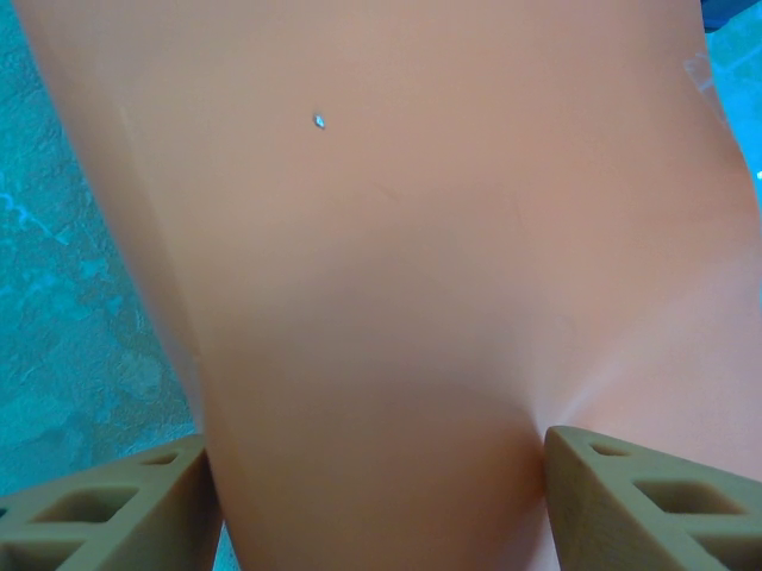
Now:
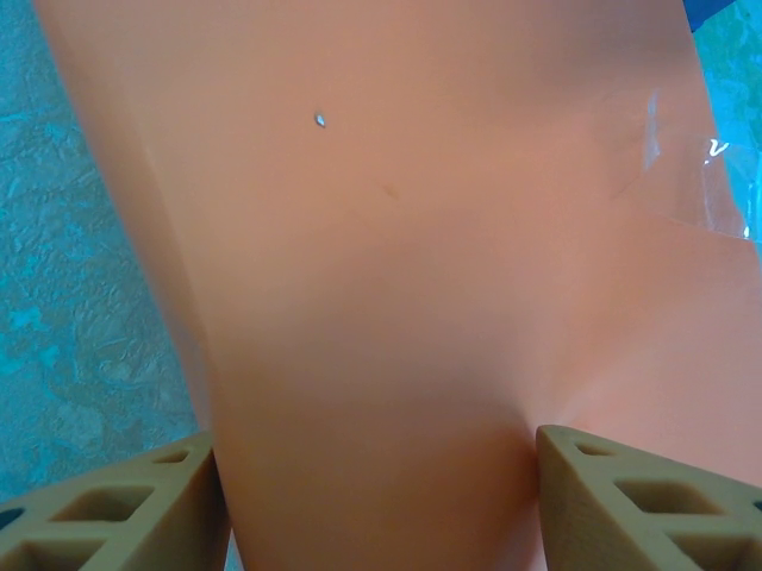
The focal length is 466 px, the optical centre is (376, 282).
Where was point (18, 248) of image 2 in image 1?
[88, 201]
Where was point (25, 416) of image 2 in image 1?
[92, 361]
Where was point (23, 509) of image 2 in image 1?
on the gripper
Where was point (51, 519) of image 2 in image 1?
on the gripper
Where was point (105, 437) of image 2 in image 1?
[162, 385]
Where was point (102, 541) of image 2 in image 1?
on the gripper
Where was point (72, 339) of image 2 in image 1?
[135, 291]
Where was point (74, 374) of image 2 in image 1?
[136, 324]
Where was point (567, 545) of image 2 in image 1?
on the gripper
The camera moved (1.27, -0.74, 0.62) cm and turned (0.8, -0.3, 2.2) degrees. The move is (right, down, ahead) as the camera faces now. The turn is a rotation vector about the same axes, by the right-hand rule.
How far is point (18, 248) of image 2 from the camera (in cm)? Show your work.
Match in image 1: (88, 201)
Lens distortion: small
Corrected for the turn = (88, 201) rotated by (-0.8, 0.3, -2.2) degrees = (89, 219)
Parallax in x = 89 - 18 = 71 px
Pixels from centre = 89 - 376 = -287 px
Depth = (focal length * move right - pixels from centre * move ahead) / parallax = (466 * 1.27 - (-287) * 0.62) / 71 = (591.82 - (-177.94)) / 71 = 769.76 / 71 = 10.8 cm
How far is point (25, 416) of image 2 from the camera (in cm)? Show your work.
Match in image 1: (92, 361)
Lens distortion: small
Corrected for the turn = (92, 361) rotated by (-0.8, 0.3, -2.2) degrees = (98, 378)
Parallax in x = 98 - 25 = 73 px
Pixels from centre = 98 - 376 = -278 px
Depth = (focal length * move right - pixels from centre * move ahead) / parallax = (466 * 1.27 - (-278) * 0.62) / 73 = (591.82 - (-172.36)) / 73 = 764.18 / 73 = 10.5 cm
